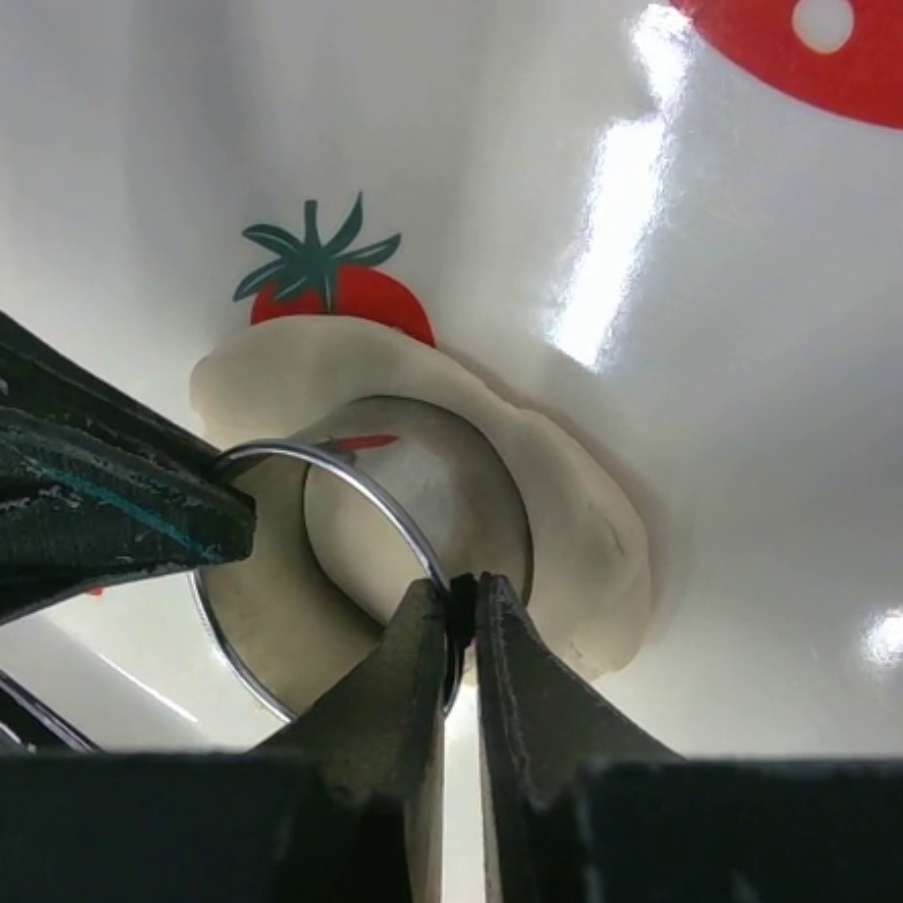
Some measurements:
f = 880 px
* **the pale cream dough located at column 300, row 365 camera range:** 6.9 inches
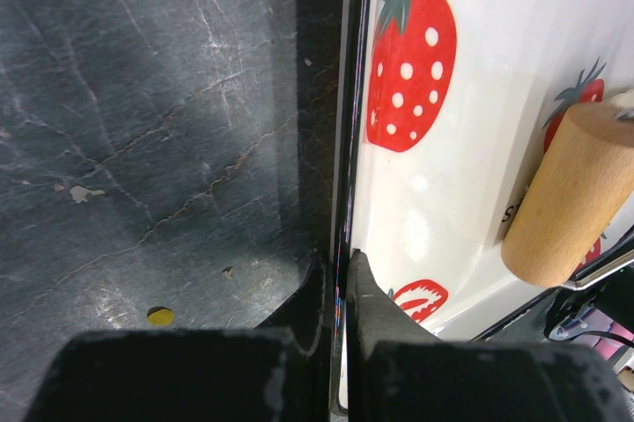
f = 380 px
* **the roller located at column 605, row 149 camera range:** 6.4 inches
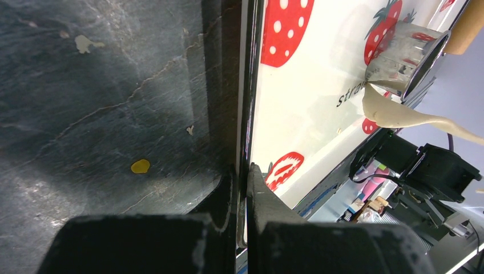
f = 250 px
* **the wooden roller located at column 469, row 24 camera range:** 12.4 inches
